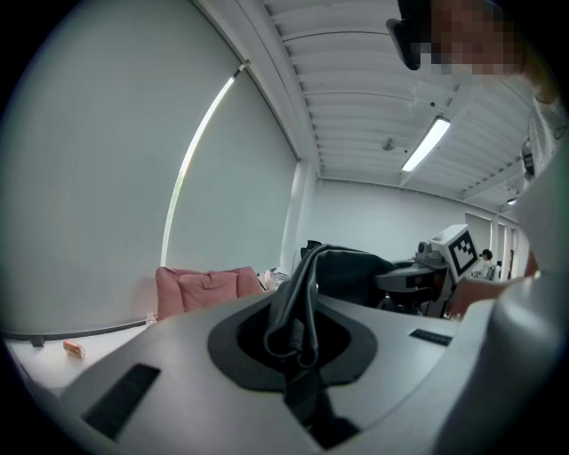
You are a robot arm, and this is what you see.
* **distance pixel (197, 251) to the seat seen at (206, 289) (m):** 0.3
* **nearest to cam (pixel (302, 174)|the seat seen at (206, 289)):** seat seen at (206, 289)
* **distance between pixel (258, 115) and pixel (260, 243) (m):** 1.4
